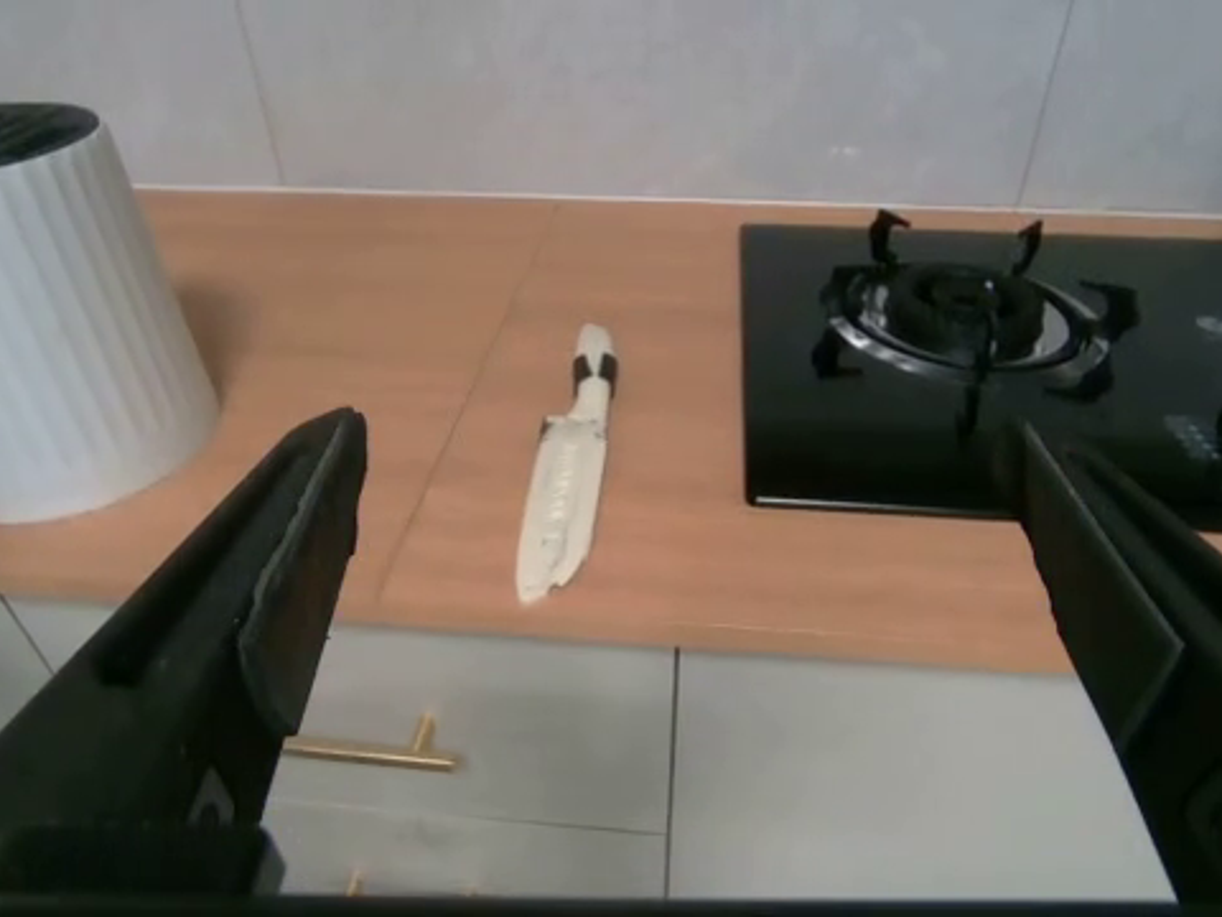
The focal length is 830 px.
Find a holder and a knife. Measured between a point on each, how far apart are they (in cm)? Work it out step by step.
Holder: pixel (3, 301), depth: about 41.2 cm
Knife: pixel (568, 477), depth: about 44.8 cm
Gap across the image: about 29.4 cm
Depth gap = 44.8 - 41.2 = 3.6 cm
Straight-line distance = sqrt(gap across the image^2 + depth gap^2) = sqrt(29.4^2 + 3.6^2) = 29.6 cm
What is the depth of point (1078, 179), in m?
0.836
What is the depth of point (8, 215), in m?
0.399
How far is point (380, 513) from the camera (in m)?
0.449
